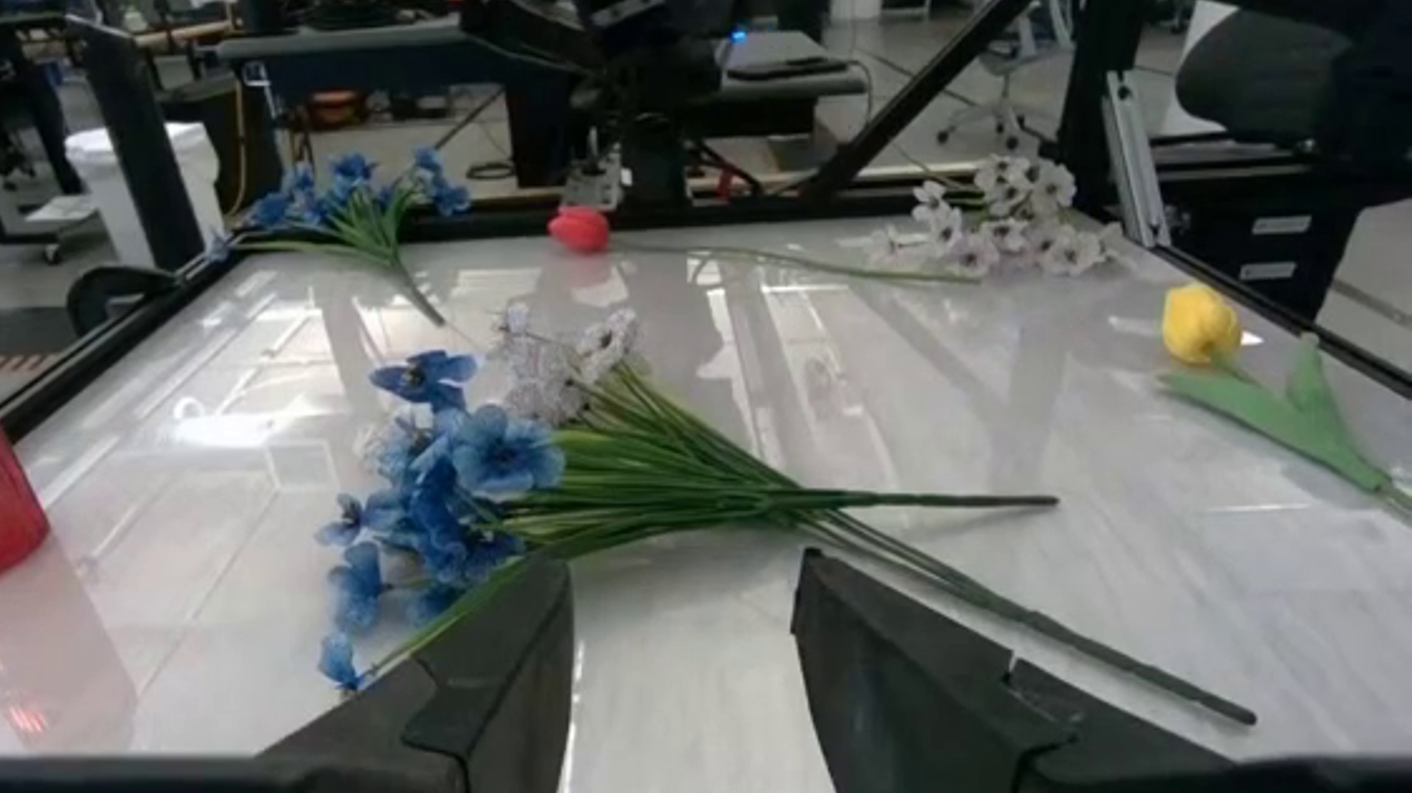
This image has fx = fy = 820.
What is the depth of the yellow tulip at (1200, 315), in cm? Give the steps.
Real size ≈ 4.3 cm
Endpoints: (1200, 285), (1200, 363)
Apparent size = 363 - 285 = 78 px
Distance = focal length · real size / apparent size = 820 · 4.3 / 78 = 45.2 cm
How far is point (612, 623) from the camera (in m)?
0.30
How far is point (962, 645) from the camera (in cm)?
7.7
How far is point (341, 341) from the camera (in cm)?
53.8
